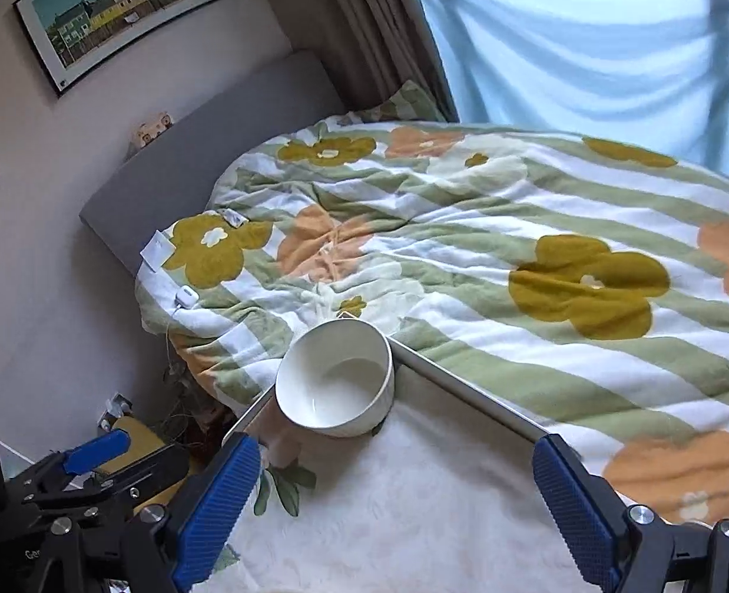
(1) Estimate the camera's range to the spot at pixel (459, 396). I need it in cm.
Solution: Around 29.1 cm
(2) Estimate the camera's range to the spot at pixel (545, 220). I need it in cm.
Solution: Around 66.0 cm
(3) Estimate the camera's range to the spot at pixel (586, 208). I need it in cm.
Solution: Around 64.1 cm
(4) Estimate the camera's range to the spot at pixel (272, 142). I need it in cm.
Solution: Around 109.7 cm
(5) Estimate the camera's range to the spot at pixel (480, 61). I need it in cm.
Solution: Around 107.1 cm
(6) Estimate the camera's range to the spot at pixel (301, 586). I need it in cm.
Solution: Around 23.0 cm
